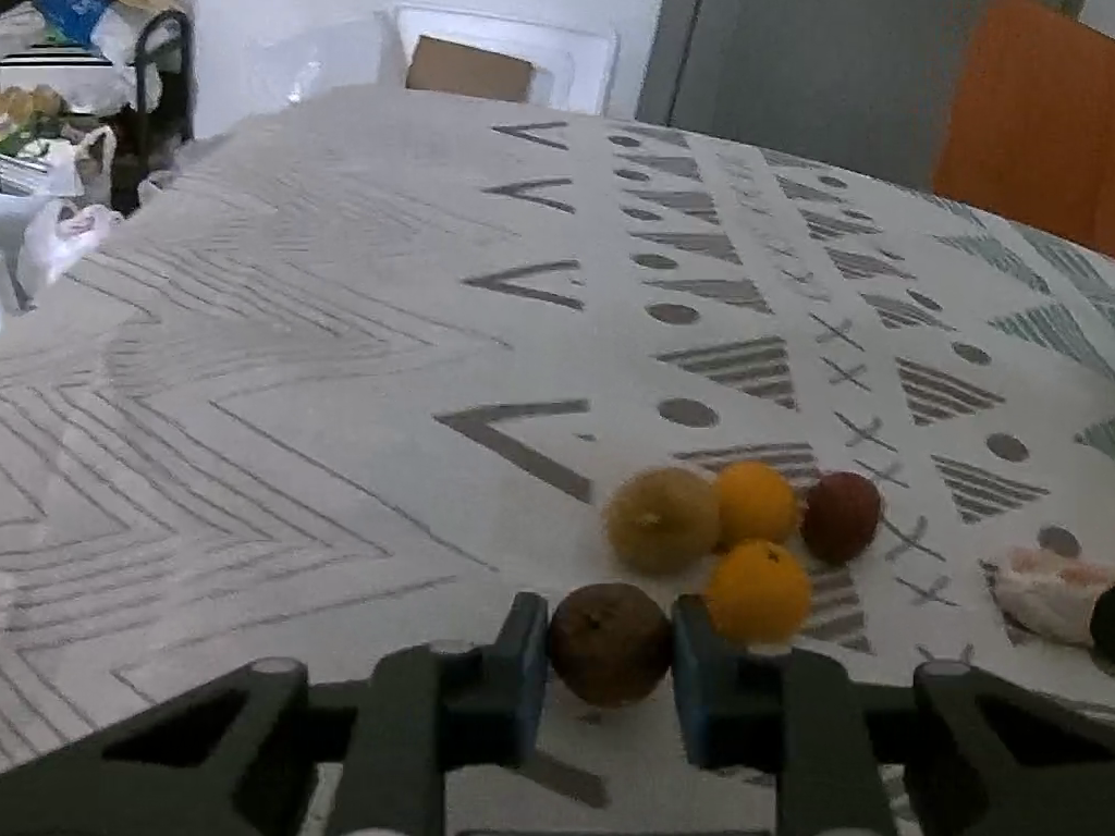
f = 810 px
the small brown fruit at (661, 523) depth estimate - 7.4 inches
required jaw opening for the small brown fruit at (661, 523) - 1.1 inches
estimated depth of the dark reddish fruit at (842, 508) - 8.2 inches
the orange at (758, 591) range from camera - 7.0 inches
